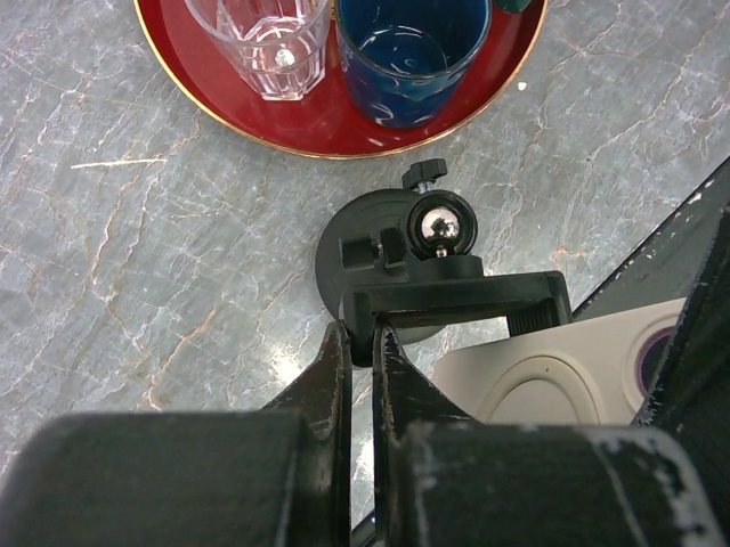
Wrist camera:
- what's the real distance the phone stand near column 424, row 269 to the red tray near column 319, row 127
- about 21.3 centimeters
- Camera distance of the phone stand near column 424, row 269?
- about 15.5 centimeters
- Could you work out the distance between the table near column 137, row 251 and the spot at pixel column 243, row 312?
- about 9.0 centimeters
- depth of the table near column 137, row 251
- about 32.4 centimeters
- Estimate the camera's range to the spot at pixel column 543, row 312.
- about 15.0 centimeters
- Which sits further from the lens, the red tray near column 319, row 127 or the spot at pixel column 575, row 519?
- the red tray near column 319, row 127
- Give me the direct distance from the spot at pixel column 692, row 108 to the spot at pixel column 63, row 206.
- about 48.4 centimeters
